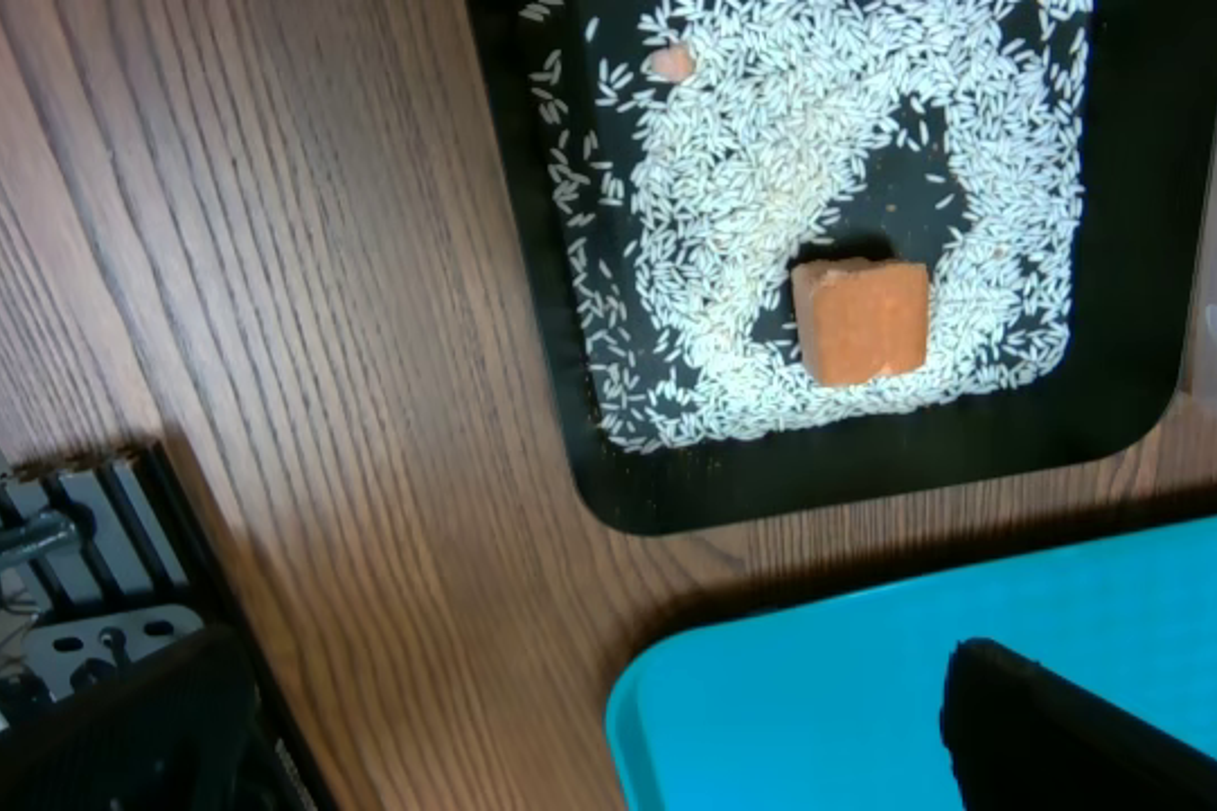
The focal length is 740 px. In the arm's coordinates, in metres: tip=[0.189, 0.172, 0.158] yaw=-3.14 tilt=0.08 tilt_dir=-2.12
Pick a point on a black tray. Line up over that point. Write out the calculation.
Black tray: pixel (1064, 420)
Where the gripper would land: (579, 323)
Gap right in the picture ≈ 0.175 m
Gap up in the picture ≈ -0.034 m
Picture right, in the arm's axes = (cos(yaw), sin(yaw)) = (cos(-3.14), sin(-3.14)) = (-1.000, -0.002)
Picture up, in the arm's axes = (-sin(yaw), cos(yaw)) = (0.002, -1.000)
Move = gap right × picture right + gap up × picture up = 0.175 × (-1.000, -0.002) + (-0.034) × (0.002, -1.000) = (-0.175, 0.034) m
New position = tip + move = (0.189, 0.172) + (-0.175, 0.034) = (0.014, 0.206) m
Length of the move = √((-0.175)² + 0.034²) = 0.178 m
Lined up already (within 0.02 m)? 0.178 ≥ 0.02, so no
